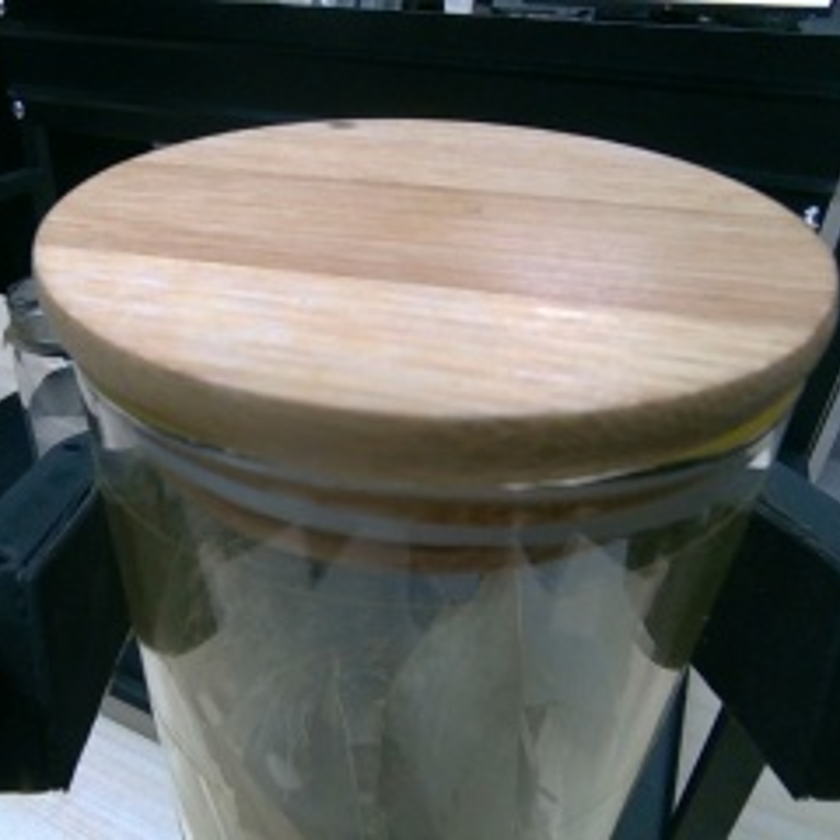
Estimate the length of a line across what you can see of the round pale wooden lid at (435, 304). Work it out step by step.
Actual size ~ 6.0 cm
Edge pixels: (41, 282), (827, 326)
Size in pixels = sqrt((827 - 41)**2 + (326 - 282)**2) = 787 px
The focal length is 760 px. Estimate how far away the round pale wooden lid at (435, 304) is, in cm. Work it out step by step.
Distance from the camera = focal length * actual size / size in pixels = 760 * 6.0 / 787 = 5.8 cm
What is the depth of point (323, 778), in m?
0.07
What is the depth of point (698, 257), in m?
0.07
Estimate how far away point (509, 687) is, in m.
0.06
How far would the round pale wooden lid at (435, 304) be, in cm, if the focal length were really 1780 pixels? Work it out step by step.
Distance from the camera = focal length * actual size / size in pixels = 1780 * 6.0 / 787 = 13.6 cm
